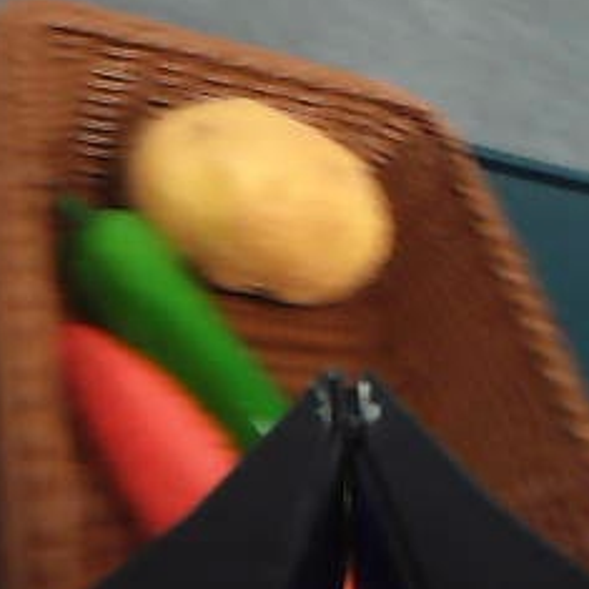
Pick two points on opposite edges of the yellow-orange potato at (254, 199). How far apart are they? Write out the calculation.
Physical size ≈ 9.4 cm
Edges: (144, 122), (373, 281)
Size in pixels = √((373 − 144)² + (281 − 122)²) = 279 px
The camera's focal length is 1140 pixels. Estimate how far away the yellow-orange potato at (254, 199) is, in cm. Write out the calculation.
Distance from the camera = focal length × physical size ÷ size in pixels = 1140 × 9.4 ÷ 279 = 38.4 cm
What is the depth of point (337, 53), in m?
0.58
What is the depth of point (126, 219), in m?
0.36
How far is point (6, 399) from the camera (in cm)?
26.3
